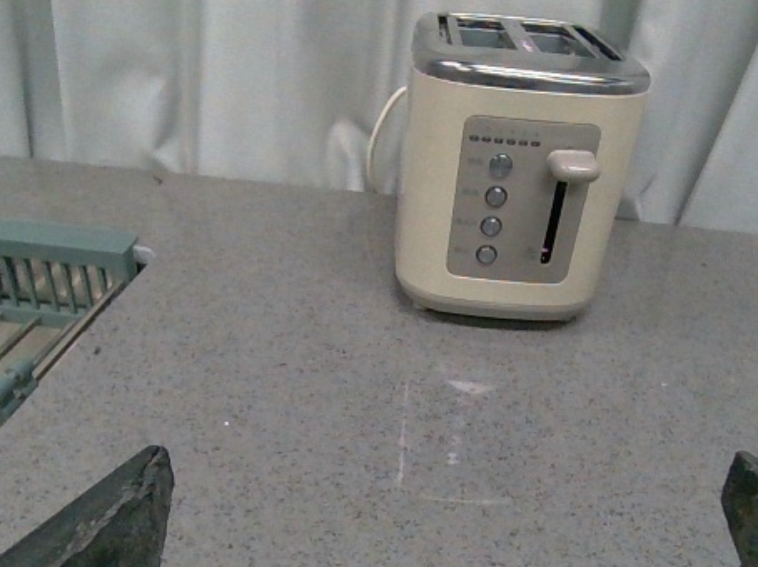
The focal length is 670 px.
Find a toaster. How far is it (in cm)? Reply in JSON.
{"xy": [526, 105], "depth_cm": 40.1}
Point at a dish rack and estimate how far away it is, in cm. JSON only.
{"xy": [7, 289], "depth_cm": 62.2}
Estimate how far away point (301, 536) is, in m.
0.326
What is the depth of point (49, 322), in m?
0.619
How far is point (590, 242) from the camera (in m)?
0.456
